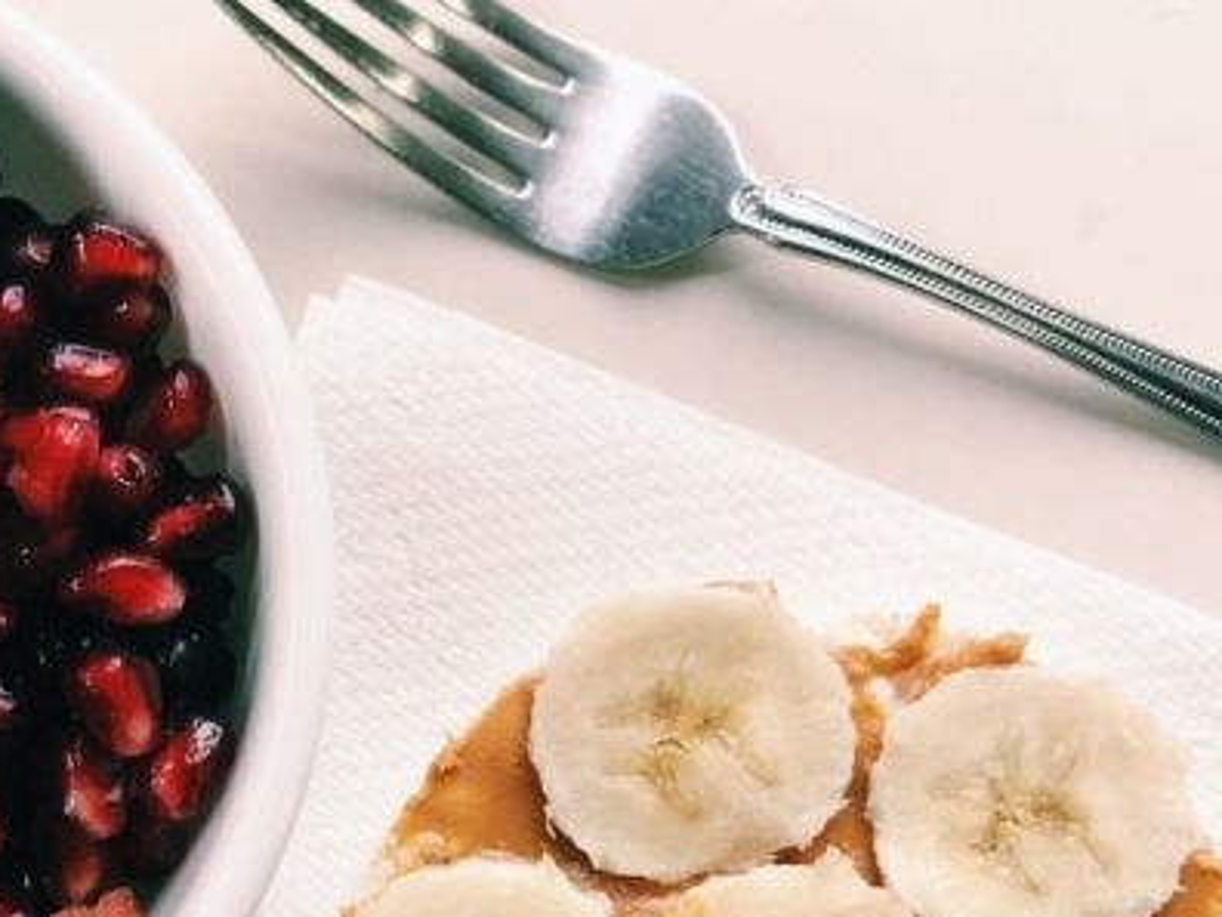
Prompt: How far into the scene is the banana slice seen at (1032, 810), counting from the camera? No need to be exact. Answer in a sentence.
Response: The photo places the banana slice seen at (1032, 810) at a depth of 0.35 metres.

Prompt: From this vantage point, how far off is the spot at (1195, 100)? No need to be exact. Answer in a sentence.
Response: The camera is separated from the spot at (1195, 100) by 0.37 metres.

Prompt: depth from camera for the spot at (563, 548)
No need to be exact. Answer in a sentence.
Response: Along the camera's viewing axis, the spot at (563, 548) is 0.36 metres out.

Prompt: Given 0.8 metres, is the spot at (970, 603) nearer the camera than that?
Response: yes

